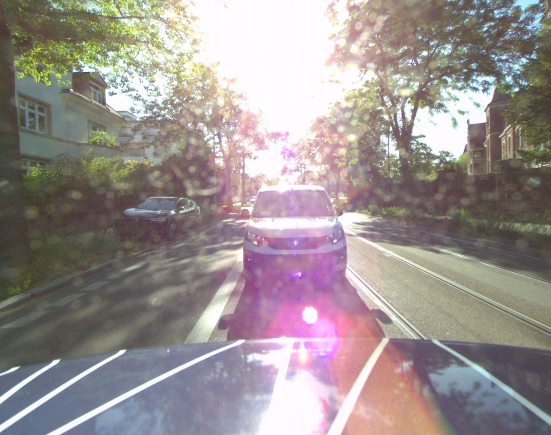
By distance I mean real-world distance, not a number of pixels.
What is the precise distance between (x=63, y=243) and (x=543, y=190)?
52.0 ft

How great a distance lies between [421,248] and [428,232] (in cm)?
362

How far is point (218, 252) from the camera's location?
8.75 meters

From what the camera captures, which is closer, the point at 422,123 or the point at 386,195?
the point at 422,123

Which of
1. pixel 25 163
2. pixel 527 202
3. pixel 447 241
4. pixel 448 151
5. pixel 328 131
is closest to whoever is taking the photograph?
pixel 447 241

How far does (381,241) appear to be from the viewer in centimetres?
969

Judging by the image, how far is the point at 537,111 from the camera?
12.3 meters

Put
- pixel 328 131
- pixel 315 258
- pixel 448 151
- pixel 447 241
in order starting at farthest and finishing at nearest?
1. pixel 448 151
2. pixel 328 131
3. pixel 447 241
4. pixel 315 258

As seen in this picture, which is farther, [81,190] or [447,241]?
[81,190]

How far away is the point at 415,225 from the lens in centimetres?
1350

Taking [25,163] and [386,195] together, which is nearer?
[25,163]

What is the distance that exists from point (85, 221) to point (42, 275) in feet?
25.4

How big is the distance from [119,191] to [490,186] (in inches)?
749

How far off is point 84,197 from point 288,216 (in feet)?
40.4

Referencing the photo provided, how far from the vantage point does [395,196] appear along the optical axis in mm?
24432

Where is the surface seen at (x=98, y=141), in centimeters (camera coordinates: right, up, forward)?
(-1307, 567, 2132)

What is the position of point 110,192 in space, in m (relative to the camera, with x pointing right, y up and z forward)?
(-8.15, 1.30, 14.46)

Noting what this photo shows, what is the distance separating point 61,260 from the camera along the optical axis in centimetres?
655

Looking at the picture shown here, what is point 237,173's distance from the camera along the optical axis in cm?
6140

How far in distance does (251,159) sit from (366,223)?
29.4 metres

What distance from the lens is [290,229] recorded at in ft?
15.8

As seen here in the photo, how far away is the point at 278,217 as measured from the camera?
6592 millimetres

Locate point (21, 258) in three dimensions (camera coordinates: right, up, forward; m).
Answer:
(-4.84, -0.75, 5.74)
